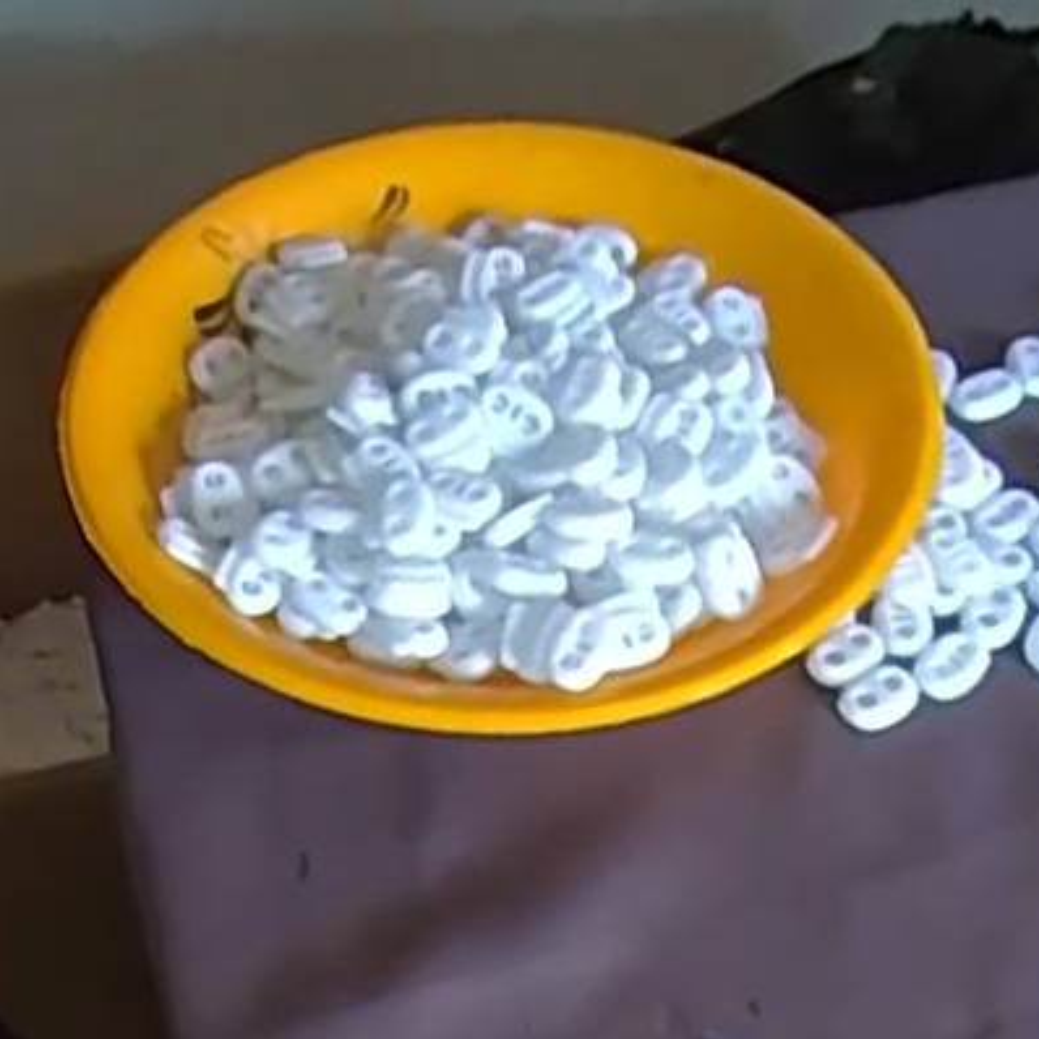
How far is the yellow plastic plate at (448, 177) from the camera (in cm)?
46.9
